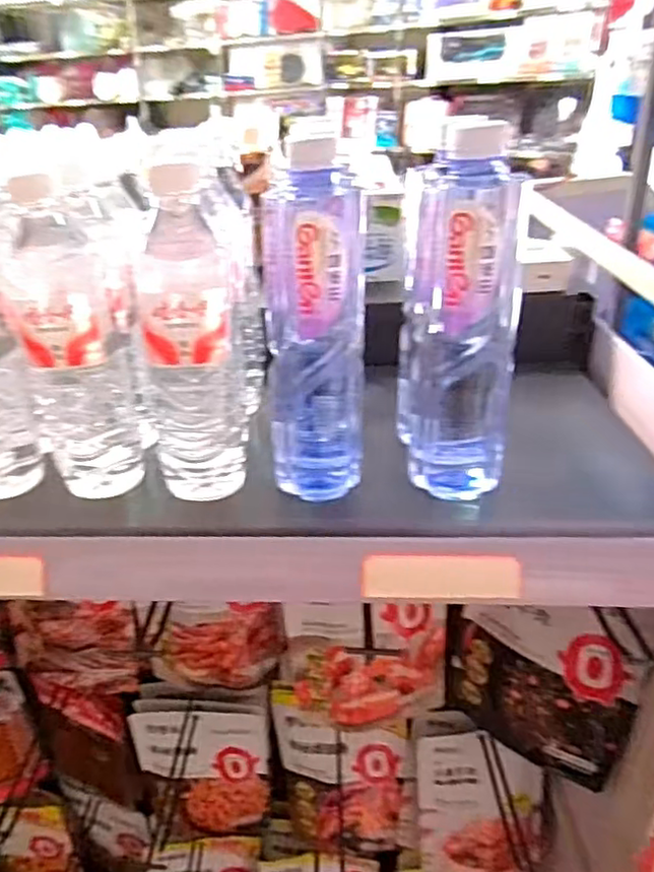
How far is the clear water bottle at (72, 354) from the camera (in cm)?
45.3
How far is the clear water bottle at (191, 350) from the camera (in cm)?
44.7
